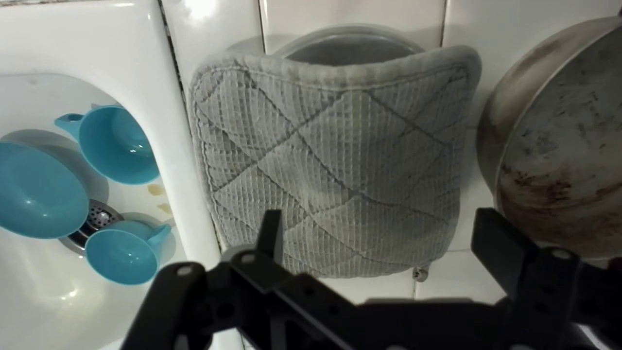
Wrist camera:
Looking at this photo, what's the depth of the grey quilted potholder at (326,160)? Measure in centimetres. I'd estimate 18.2 cm.
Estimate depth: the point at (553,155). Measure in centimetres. Approximately 25.3 cm.
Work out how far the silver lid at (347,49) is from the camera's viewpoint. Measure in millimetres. 197 mm or so.
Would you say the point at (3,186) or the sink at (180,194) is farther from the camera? It would be the point at (3,186).
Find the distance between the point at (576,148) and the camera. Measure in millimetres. 251 mm from the camera.
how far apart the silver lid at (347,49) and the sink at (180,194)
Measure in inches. Approximately 6.4 in.
